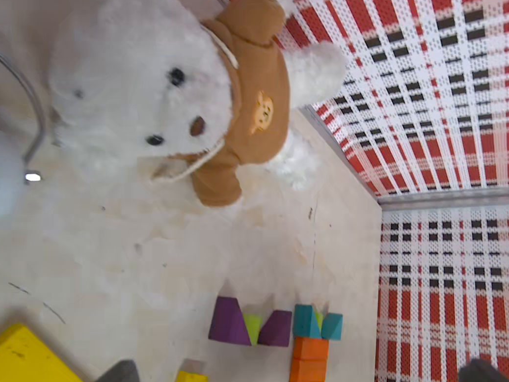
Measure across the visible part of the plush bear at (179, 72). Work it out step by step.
Physical size ~ 20.2 cm
Edges: (59, 33), (290, 109)
Size in the image = sqrt((290 - 59)**2 + (109 - 33)**2) = 243 px
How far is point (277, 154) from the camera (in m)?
0.375
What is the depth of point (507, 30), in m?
0.432
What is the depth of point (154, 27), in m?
0.212
